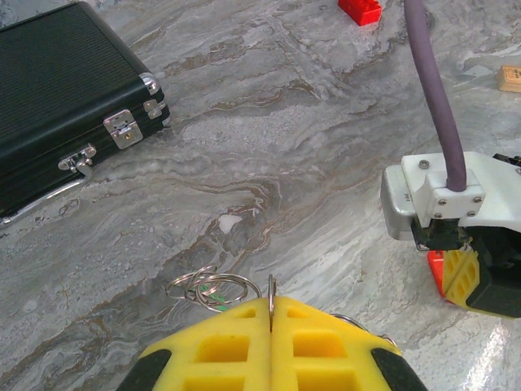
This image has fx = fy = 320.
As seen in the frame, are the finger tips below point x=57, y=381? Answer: no
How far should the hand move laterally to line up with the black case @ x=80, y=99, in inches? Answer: 6.9 in left
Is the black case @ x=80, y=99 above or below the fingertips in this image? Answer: above
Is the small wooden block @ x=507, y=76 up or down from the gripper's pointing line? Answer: up
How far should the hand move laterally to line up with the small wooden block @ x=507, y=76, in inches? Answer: 11.0 in right
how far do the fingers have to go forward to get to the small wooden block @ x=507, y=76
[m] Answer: 0.328 m
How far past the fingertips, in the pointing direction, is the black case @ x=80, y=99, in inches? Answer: 9.1 in
